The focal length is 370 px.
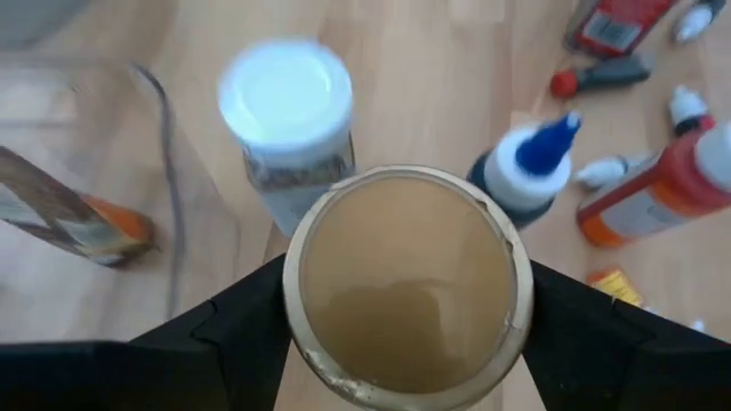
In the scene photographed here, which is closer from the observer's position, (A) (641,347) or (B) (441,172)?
(A) (641,347)

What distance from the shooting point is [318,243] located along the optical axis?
91 millimetres

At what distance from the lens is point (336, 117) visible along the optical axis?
121 mm

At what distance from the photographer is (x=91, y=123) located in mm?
241

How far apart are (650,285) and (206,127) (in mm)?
289

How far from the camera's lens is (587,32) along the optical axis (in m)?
0.253

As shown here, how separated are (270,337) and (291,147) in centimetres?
6.1

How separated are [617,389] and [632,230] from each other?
0.534 ft

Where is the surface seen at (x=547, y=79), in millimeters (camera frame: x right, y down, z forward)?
(128, -93, 262)

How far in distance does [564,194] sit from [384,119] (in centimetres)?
12.5

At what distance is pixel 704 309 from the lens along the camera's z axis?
209 millimetres

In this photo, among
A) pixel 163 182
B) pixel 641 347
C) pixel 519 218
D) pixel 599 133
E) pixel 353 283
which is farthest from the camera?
pixel 599 133

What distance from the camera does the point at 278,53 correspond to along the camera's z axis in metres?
0.130

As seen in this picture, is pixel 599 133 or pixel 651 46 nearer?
pixel 599 133

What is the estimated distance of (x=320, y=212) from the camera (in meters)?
0.094

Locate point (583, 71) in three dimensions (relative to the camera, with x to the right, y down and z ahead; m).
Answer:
(0.143, -0.092, 0.245)

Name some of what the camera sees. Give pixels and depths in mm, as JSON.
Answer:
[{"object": "tan-lidded jar", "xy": [407, 284], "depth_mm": 87}, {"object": "blue-capped bottle", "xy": [531, 171], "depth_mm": 128}]

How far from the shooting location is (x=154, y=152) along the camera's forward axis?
0.769 ft
